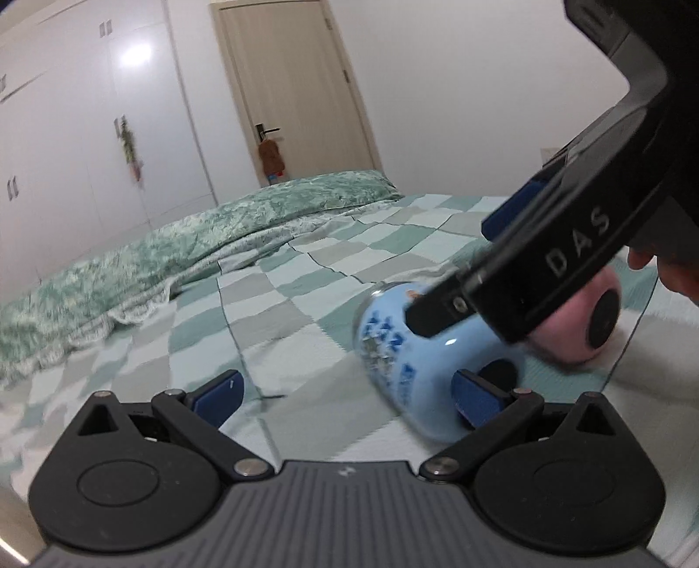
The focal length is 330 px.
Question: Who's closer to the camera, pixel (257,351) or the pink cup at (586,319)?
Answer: the pink cup at (586,319)

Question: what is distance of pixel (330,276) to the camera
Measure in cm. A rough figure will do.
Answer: 54 cm

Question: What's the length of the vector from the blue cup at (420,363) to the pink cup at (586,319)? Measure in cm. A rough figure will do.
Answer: 12 cm

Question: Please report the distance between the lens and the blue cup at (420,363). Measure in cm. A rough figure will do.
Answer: 17 cm

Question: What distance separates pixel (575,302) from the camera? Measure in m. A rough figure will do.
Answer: 0.18 m

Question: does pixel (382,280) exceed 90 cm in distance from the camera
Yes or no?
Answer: no

